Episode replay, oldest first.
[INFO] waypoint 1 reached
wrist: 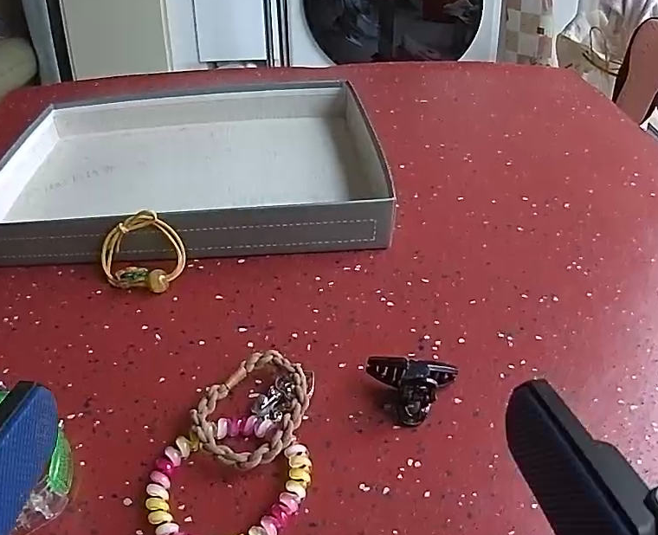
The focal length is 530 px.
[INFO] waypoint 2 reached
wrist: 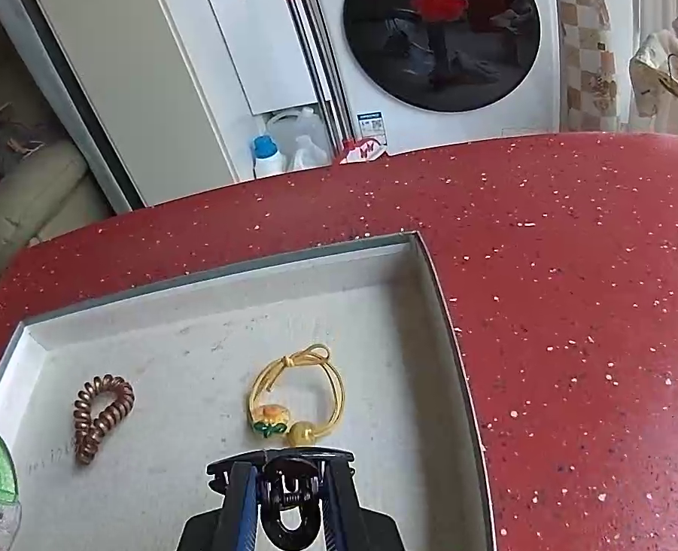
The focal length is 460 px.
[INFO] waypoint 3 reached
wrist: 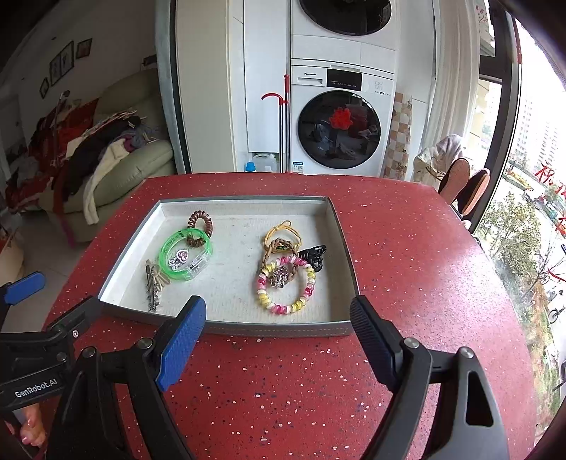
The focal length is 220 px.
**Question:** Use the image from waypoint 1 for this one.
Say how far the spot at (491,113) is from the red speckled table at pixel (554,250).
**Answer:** Roughly 224 mm

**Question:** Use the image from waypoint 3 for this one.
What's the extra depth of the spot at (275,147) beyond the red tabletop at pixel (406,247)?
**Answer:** Roughly 981 mm

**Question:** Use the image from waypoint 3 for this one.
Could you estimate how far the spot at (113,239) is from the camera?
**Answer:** Roughly 319 mm

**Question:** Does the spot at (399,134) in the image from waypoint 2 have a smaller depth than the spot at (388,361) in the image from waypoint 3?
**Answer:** No

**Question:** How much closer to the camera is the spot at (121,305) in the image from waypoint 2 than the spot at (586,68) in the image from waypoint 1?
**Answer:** 770 mm

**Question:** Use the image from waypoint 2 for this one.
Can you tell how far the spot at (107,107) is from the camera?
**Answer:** Roughly 912 mm

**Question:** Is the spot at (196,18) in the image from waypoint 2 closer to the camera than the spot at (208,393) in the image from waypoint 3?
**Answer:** No

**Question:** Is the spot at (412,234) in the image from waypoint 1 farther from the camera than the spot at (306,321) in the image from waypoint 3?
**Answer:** Yes

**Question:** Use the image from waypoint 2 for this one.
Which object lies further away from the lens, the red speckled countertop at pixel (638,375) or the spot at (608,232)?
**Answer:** The spot at (608,232)

